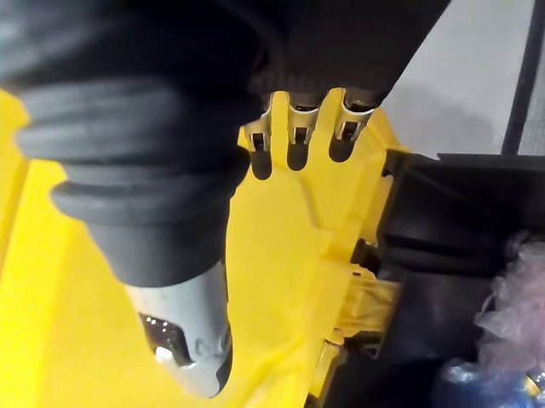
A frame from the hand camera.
<question>From the camera, how far is point (x=528, y=365)? [inches]</question>
<answer>12.7 inches.</answer>
<question>From the camera, how far is point (x=395, y=40)? [inches]</question>
<answer>2.5 inches.</answer>
<question>From the camera, how far is point (x=298, y=122)? [inches]</question>
<answer>5.4 inches.</answer>
<question>From the camera, how far is point (x=434, y=374)? [inches]</question>
<answer>14.2 inches.</answer>
<question>From the camera, how far is point (x=529, y=238)? [inches]</question>
<answer>14.4 inches.</answer>
